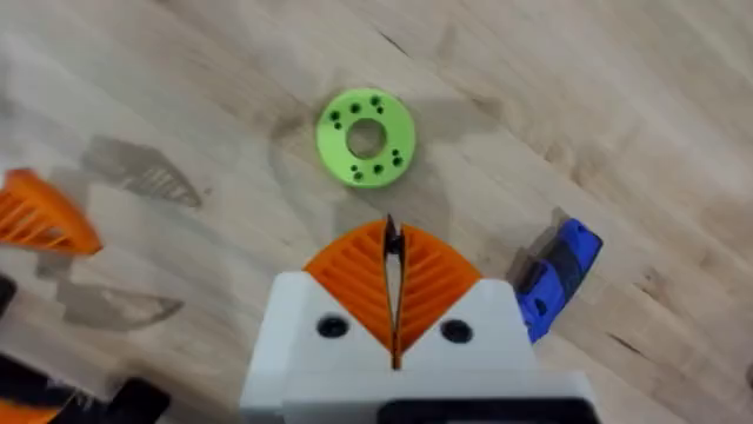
The lime-green disc width? (Unit: mm)

90 millimeters.

Distance of the lime-green disc from the lens? (Unit: mm)

409 millimeters.

